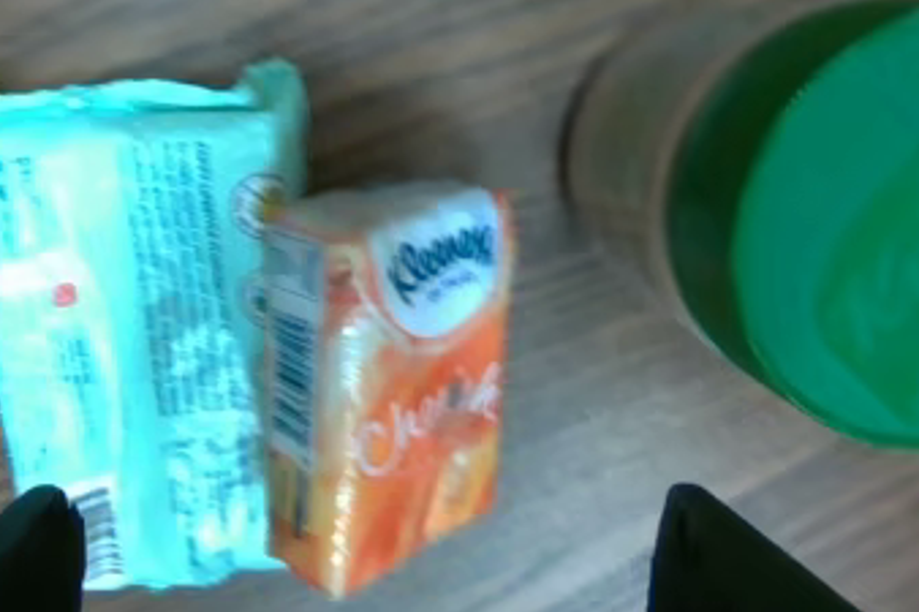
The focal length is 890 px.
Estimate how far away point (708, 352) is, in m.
0.216
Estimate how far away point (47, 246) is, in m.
0.176
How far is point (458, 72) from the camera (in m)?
0.198
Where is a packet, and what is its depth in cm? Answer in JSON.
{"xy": [112, 183], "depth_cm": 17.2}
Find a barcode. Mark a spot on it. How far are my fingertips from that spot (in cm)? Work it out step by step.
Where the fingertips would meet: at (345, 536), depth ≈ 9.5 cm
Barcode: at (292, 330), depth ≈ 16.7 cm
Forward = object depth - fingertip depth = 16.7 - 9.5 = 7.2 cm
Right of the fingertips ≈ -1.1 cm
Down from the fingertips ≈ -1.4 cm
Straight-line distance = sqrt(forward^2 + right^2 + down^2) = sqrt(7.2^2 + (-1.1)^2 + (-1.4)^2) = 7.4 cm
